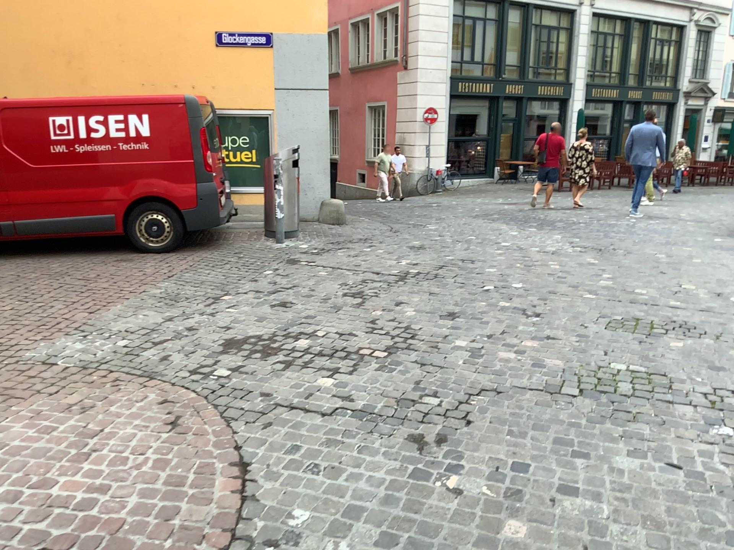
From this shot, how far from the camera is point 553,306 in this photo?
16.4 ft

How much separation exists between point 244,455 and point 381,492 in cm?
70

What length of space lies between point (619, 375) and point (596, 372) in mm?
128

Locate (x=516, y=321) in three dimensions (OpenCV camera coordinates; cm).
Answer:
(119, 35, 467)

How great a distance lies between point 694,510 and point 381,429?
53.9 inches

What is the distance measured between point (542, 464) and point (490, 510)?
0.43 metres

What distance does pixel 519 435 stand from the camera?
9.63ft

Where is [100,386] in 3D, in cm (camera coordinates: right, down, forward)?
(-152, 65, 354)

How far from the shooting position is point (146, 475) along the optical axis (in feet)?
8.60

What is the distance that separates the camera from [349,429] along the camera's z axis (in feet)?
9.91

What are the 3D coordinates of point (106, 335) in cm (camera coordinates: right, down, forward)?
(-187, 44, 447)

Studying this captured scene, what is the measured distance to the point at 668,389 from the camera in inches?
134

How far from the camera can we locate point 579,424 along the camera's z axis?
119 inches

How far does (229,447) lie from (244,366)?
40.8 inches

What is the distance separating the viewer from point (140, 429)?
302cm

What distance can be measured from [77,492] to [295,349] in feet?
6.13

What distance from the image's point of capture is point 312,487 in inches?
100

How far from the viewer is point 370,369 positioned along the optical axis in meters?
3.80
